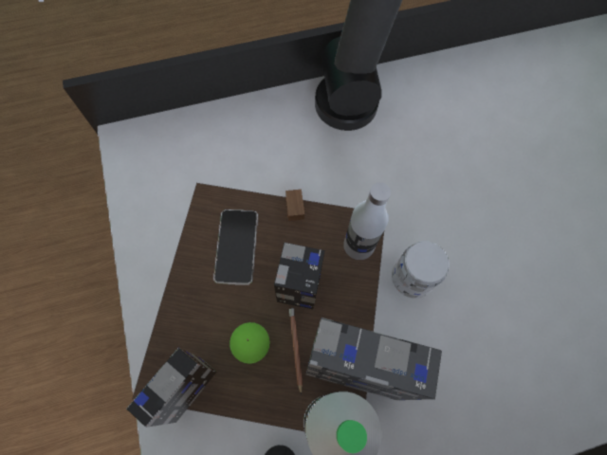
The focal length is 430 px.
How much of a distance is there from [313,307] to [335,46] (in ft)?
1.669

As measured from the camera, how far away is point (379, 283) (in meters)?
0.815

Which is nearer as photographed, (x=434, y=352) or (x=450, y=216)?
(x=434, y=352)

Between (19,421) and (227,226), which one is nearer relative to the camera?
(227,226)

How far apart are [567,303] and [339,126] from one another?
1.849 ft

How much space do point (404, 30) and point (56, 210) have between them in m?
1.400

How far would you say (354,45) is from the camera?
76.5 cm

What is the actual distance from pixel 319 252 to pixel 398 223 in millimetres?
232

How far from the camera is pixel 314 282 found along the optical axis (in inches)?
27.10

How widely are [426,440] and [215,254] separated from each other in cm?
49.2

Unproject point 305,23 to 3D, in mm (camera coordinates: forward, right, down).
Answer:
(2020, 11, -954)

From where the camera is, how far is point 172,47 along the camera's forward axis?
195.1 centimetres

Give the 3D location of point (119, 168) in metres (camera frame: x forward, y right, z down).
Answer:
(0.899, -0.382, -0.123)

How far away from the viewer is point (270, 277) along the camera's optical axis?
2.675ft

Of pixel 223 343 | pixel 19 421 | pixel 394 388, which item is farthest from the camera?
pixel 19 421

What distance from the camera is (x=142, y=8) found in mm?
2039

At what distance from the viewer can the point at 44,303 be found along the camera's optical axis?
59.32 inches

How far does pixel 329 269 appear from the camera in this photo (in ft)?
2.699

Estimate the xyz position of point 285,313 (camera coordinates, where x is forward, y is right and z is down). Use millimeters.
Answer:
(790, -32, 157)

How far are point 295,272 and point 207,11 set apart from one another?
1784mm

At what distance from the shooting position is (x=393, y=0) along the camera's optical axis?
67.7 cm

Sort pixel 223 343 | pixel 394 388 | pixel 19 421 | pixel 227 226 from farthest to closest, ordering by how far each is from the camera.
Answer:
pixel 19 421 > pixel 227 226 > pixel 223 343 > pixel 394 388

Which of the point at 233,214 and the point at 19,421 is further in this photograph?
the point at 19,421
